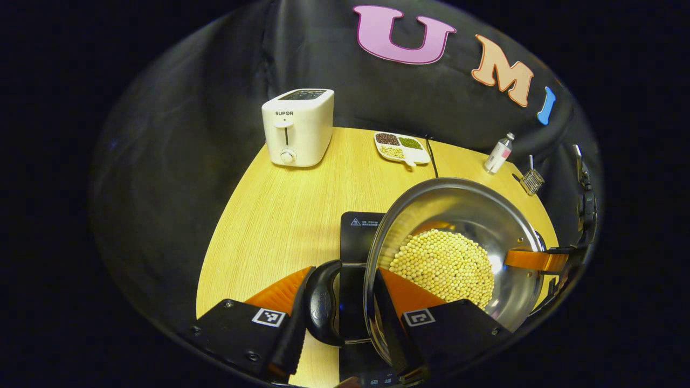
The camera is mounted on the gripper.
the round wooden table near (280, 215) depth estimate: 30 centimeters.
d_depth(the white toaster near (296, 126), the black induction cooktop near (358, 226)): 6 centimeters.
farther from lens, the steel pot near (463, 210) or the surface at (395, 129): The surface at (395, 129).
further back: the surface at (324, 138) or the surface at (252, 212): The surface at (324, 138).
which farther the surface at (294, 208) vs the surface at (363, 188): The surface at (363, 188).
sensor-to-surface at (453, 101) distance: 42 centimeters.
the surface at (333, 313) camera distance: 9 centimeters.
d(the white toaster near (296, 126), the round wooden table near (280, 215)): 19 centimeters.
